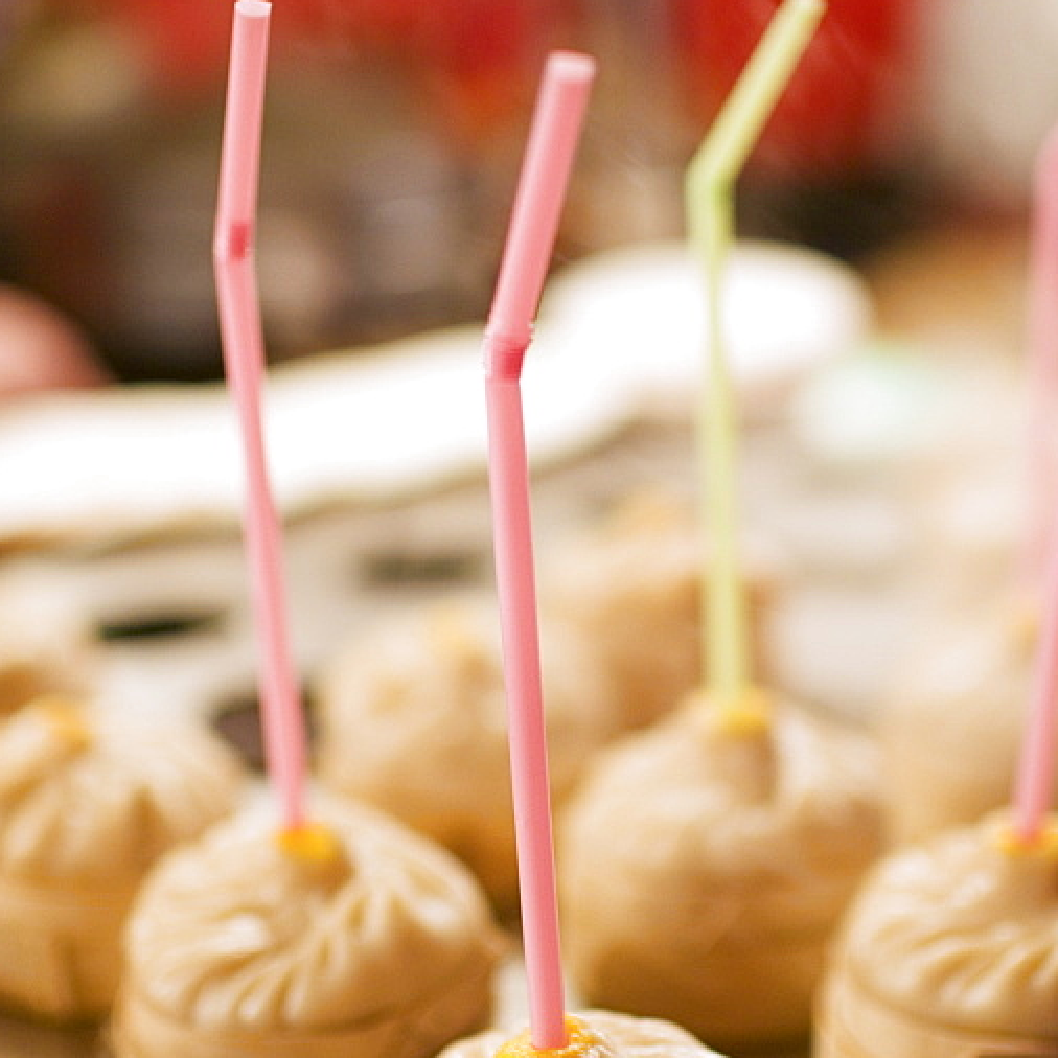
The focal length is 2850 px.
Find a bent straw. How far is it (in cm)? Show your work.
Pixel: (517, 519)
Edge pixels: (534, 1038), (559, 51)
Size in pixels = √((559 - 534)² + (1038 - 51)²) = 987 px
Real size ≈ 16.0 cm
Distance from the camera = focal length × real size / size in pixels = 2850 × 16.0 / 987 = 46.2 cm
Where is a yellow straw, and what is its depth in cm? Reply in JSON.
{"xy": [716, 249], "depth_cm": 58.0}
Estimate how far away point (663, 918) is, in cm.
64.1
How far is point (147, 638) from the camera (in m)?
0.867
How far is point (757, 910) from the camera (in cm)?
63.9
